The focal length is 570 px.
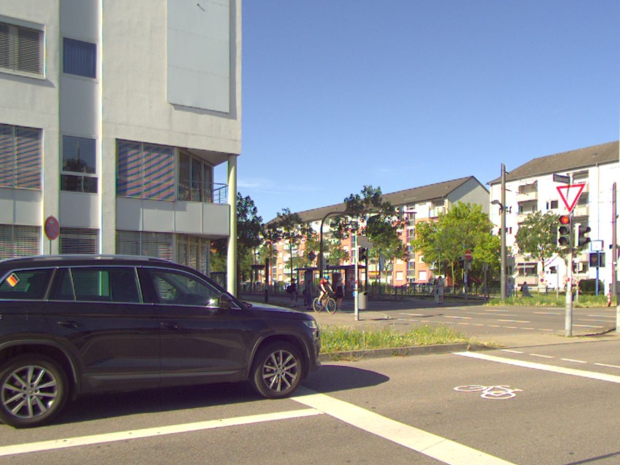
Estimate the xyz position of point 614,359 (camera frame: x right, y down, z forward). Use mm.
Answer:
(5537, 2225, 10140)

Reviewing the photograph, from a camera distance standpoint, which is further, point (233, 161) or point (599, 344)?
point (233, 161)

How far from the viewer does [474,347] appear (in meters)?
11.5

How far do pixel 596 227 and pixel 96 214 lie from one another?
61036 millimetres

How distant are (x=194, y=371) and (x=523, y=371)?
17.8ft

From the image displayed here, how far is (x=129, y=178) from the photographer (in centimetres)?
2330

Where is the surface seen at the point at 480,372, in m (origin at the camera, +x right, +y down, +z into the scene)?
(2.63, 2.08, 8.58)

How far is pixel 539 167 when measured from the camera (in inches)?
2906

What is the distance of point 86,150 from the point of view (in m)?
25.6

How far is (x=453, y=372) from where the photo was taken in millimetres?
8580

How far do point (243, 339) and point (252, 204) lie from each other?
3423cm

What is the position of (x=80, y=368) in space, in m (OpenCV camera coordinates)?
(-2.25, 1.29, 5.46)

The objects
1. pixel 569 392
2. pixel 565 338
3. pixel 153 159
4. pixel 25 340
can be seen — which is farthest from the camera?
pixel 153 159

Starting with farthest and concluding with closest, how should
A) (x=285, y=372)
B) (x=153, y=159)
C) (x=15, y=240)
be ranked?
(x=153, y=159)
(x=15, y=240)
(x=285, y=372)

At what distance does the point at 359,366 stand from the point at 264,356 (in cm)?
258

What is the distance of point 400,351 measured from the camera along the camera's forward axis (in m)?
10.6

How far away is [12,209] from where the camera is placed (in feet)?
68.1

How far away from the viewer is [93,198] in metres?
22.3

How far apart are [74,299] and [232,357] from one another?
1.92 m

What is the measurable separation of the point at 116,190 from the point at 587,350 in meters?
18.1

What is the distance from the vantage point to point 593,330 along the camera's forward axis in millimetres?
15687

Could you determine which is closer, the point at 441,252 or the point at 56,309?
the point at 56,309

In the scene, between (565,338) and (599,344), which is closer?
(599,344)
